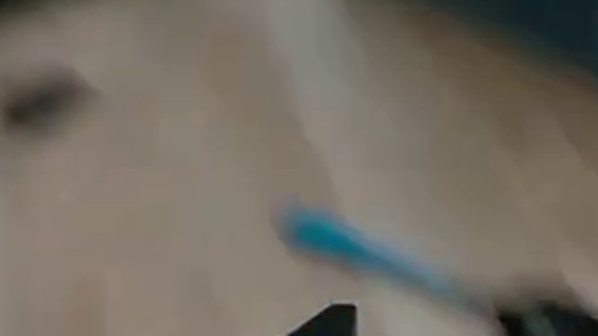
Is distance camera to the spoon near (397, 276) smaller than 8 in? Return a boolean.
false
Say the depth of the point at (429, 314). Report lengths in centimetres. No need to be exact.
Roughly 31 cm.
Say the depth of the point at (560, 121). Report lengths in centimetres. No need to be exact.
It's roughly 37 cm from the lens.
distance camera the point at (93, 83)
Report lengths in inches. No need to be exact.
20 in.
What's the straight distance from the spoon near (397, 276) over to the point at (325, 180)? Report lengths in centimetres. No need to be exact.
They're about 8 cm apart.
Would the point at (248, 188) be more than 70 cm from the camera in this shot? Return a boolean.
false
